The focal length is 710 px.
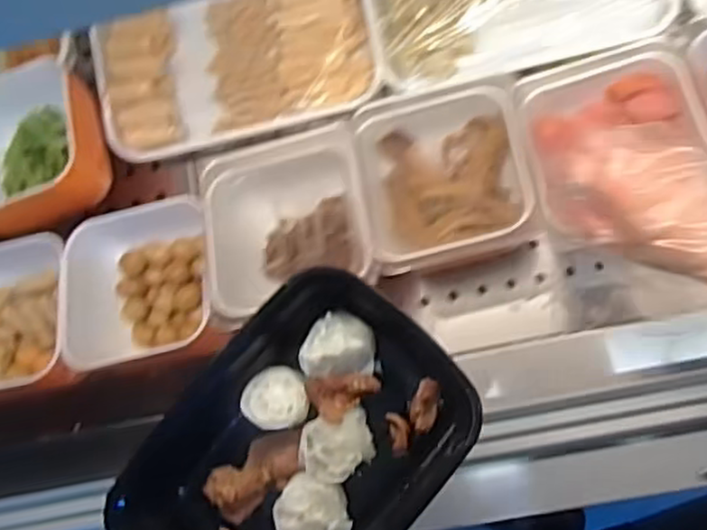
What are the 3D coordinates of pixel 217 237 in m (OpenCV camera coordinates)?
(-0.124, -0.025, 0.702)

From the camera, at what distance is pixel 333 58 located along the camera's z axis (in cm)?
72.1

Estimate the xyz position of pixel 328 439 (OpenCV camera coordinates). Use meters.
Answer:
(-0.012, 0.099, 0.405)

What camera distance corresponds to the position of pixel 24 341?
0.82 metres

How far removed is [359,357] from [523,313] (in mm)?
320

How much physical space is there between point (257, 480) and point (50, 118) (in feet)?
1.80

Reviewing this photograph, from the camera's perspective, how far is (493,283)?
27.38 inches

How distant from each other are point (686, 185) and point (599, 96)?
27.7cm

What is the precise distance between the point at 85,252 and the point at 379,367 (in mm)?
446

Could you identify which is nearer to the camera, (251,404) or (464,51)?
(251,404)

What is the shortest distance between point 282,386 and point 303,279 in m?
0.07

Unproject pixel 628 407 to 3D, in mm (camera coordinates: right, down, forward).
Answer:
(214, 111, 518)

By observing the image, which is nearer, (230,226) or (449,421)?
(449,421)

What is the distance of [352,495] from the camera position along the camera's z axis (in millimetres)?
422

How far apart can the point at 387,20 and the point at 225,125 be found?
20.9 cm

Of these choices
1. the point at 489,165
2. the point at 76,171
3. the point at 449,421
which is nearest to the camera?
the point at 449,421

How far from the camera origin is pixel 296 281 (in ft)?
1.30

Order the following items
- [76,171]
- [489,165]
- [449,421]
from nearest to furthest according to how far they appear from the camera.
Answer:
1. [449,421]
2. [489,165]
3. [76,171]

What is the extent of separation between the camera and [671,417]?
1.666ft

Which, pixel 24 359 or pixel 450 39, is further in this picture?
pixel 24 359

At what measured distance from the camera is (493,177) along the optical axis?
669mm

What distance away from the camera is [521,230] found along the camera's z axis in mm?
603

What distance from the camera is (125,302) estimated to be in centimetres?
78.1
